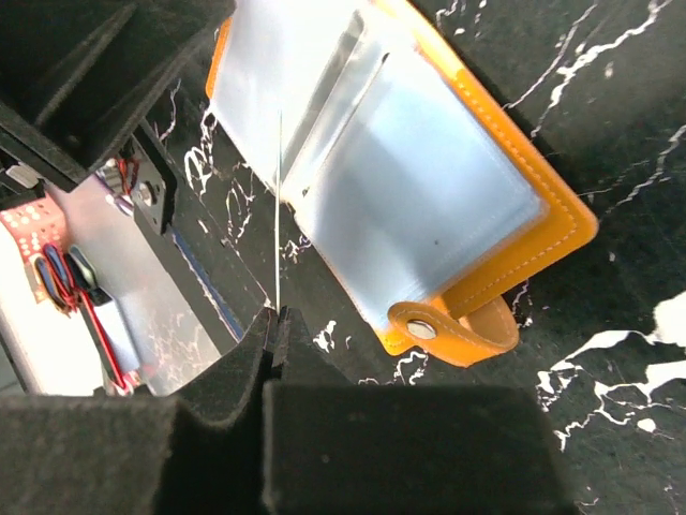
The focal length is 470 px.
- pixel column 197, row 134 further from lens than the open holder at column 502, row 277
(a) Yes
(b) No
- a
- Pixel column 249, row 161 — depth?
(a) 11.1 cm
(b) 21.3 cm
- b
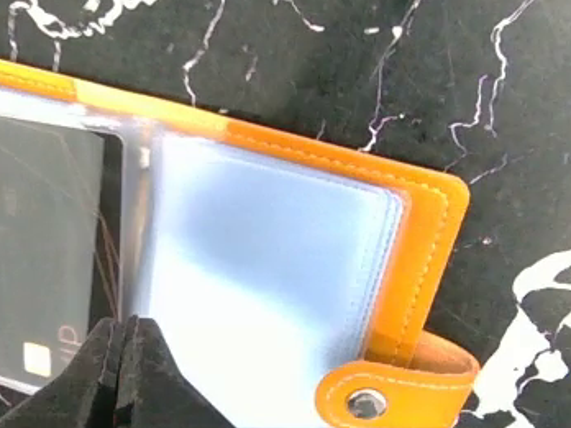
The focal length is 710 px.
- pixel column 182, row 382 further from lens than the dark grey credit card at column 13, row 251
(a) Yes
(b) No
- b
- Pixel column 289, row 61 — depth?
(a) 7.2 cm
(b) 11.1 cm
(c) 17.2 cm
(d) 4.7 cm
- c
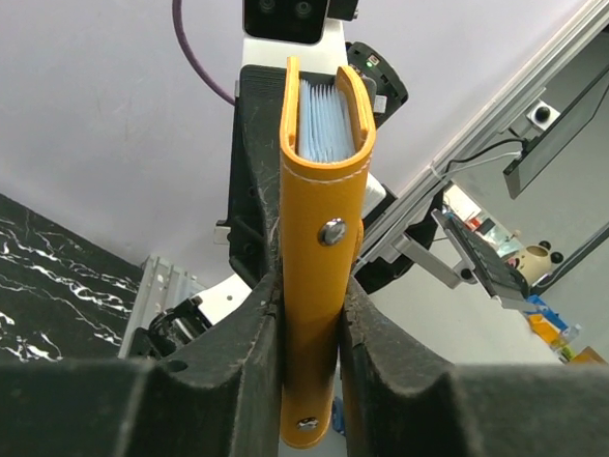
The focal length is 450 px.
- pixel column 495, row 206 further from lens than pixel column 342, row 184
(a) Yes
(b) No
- a
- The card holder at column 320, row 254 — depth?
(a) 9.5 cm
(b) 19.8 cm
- a
